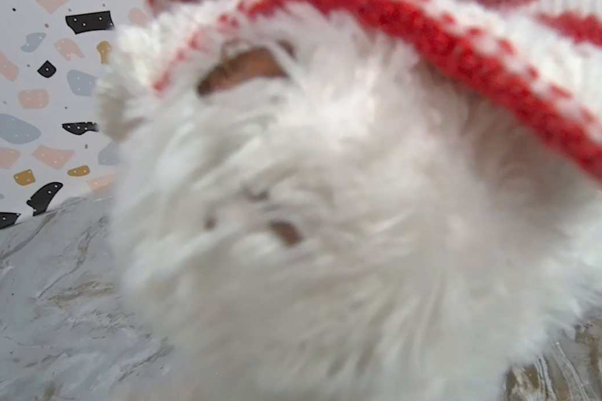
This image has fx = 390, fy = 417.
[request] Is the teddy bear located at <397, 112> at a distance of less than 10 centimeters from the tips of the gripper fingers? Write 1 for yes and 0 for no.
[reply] 1
